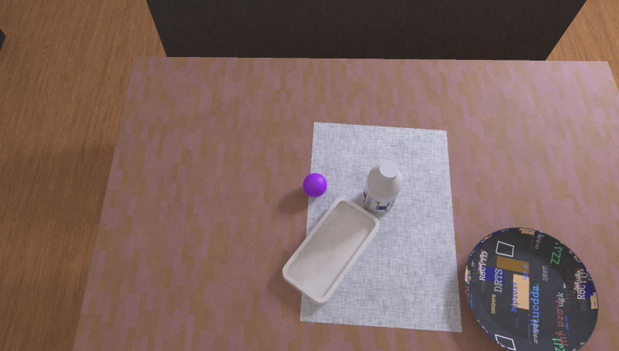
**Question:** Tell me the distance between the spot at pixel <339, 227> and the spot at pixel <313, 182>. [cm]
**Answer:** 9.0 cm

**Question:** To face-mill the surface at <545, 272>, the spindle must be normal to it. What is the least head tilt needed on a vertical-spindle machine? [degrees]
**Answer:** 0°

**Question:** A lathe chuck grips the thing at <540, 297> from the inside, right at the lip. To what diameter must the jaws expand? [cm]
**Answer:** 20.7 cm

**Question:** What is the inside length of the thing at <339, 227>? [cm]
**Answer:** 16.2 cm

